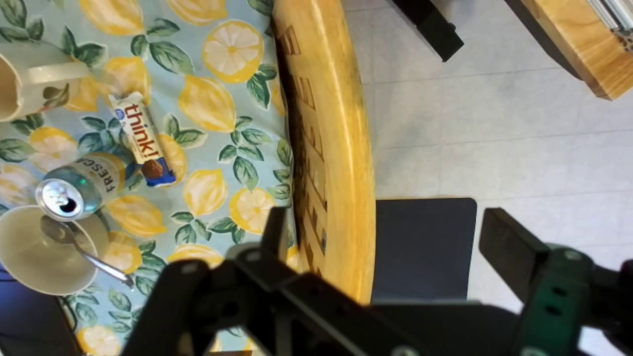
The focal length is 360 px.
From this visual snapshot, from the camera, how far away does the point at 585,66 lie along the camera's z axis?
41.8 centimetres

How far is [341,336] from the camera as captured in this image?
0.249ft

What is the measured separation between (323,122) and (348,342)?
289mm

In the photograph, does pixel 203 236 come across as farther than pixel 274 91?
Yes

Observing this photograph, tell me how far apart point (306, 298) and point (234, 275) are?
0.105 ft

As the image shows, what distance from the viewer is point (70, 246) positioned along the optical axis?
547mm

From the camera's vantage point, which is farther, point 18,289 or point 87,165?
point 18,289

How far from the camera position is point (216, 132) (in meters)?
0.510

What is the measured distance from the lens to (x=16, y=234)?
52.1 cm

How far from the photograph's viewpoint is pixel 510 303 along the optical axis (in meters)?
1.502

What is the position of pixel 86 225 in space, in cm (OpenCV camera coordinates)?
(-32.7, 6.6, 51.4)

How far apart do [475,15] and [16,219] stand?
1224mm

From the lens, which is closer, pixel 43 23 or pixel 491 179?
pixel 43 23

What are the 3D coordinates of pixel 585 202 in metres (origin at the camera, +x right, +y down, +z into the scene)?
(0.977, 0.086, 1.326)

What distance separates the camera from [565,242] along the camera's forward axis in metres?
1.387

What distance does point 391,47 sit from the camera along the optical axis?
1.165 meters

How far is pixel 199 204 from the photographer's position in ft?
1.820

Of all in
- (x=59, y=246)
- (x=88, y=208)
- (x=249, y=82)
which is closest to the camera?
(x=88, y=208)

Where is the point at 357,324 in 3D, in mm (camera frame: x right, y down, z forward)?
(9, 32, 79)

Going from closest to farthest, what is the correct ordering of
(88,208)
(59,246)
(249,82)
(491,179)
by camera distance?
(88,208)
(249,82)
(59,246)
(491,179)

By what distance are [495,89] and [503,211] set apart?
47.50 inches

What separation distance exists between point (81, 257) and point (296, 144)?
0.372 metres

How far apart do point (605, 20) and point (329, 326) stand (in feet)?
1.609
